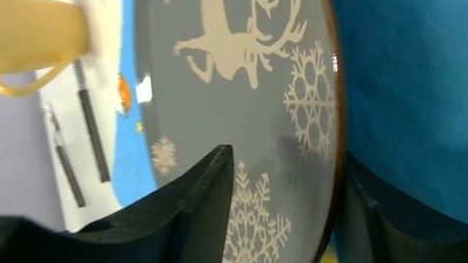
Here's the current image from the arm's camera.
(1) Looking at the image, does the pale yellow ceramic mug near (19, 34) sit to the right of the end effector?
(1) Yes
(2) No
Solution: (2) No
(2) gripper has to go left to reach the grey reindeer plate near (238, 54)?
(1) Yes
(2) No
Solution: (1) Yes
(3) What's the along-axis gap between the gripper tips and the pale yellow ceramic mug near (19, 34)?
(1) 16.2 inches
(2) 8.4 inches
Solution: (2) 8.4 inches
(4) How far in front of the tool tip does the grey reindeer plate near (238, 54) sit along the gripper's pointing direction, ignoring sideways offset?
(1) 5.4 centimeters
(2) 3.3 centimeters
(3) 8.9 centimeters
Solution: (1) 5.4 centimeters
